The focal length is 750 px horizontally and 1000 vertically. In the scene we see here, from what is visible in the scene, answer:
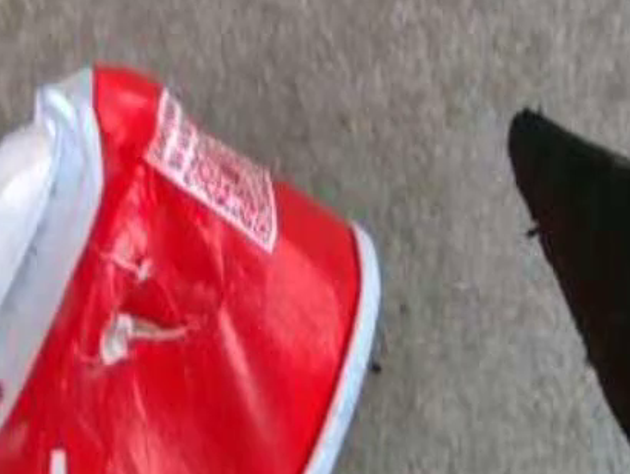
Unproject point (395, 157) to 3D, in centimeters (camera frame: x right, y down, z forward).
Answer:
(2.3, -1.8, 23.4)

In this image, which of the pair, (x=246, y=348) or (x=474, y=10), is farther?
(x=474, y=10)

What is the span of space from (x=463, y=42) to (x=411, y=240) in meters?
0.053

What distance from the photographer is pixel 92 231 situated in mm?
157

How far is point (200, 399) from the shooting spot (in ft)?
0.552

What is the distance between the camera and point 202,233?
0.170 metres

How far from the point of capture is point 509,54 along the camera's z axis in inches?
9.90

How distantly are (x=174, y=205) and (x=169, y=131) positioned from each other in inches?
0.57

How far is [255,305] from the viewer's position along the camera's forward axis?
0.569 feet

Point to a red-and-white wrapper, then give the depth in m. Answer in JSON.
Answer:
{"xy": [148, 393], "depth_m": 0.164}

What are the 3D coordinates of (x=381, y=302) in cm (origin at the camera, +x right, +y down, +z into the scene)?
(1.8, 1.4, 22.6)

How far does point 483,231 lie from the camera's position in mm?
239

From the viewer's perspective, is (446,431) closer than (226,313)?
No

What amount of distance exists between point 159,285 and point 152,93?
0.035 m

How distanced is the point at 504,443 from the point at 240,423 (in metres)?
0.093

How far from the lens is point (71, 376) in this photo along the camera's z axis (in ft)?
0.514

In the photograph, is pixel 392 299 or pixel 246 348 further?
pixel 392 299

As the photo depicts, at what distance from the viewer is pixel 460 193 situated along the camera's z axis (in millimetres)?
239
